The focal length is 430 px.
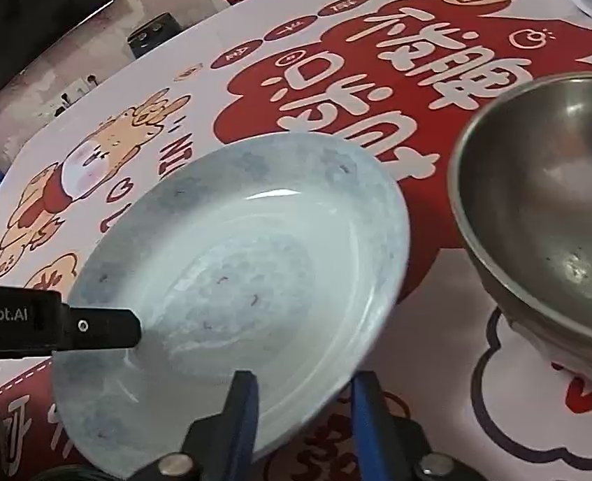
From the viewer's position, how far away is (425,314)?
0.153m

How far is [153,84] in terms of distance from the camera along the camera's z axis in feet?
1.689

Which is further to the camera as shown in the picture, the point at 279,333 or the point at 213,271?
the point at 213,271

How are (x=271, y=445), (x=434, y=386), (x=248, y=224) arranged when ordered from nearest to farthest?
(x=271, y=445), (x=434, y=386), (x=248, y=224)

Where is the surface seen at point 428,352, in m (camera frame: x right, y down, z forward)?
(0.047, 0.039, 0.143)

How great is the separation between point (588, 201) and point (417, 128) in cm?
12.7

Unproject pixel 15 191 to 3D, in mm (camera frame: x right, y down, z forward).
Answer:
(-404, -78, 518)

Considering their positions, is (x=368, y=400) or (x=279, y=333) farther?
(x=279, y=333)

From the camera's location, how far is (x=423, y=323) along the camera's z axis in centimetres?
15.1

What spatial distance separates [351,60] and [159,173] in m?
0.178

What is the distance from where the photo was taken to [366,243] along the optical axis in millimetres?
173

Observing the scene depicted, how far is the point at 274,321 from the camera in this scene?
17.4 centimetres

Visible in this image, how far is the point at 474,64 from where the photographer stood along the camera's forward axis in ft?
0.831

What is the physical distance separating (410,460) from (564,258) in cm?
8.0

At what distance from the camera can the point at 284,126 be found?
0.946 ft

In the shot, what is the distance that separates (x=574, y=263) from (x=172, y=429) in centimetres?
15.5

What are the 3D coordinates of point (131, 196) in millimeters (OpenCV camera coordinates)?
(-130, -36, 319)

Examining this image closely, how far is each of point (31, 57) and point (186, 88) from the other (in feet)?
5.673

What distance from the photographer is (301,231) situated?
20.0 centimetres

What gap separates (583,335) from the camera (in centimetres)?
7.4

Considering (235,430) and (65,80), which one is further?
(65,80)

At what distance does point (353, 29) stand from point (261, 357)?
329mm

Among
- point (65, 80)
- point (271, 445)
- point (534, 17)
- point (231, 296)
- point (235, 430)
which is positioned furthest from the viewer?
point (65, 80)
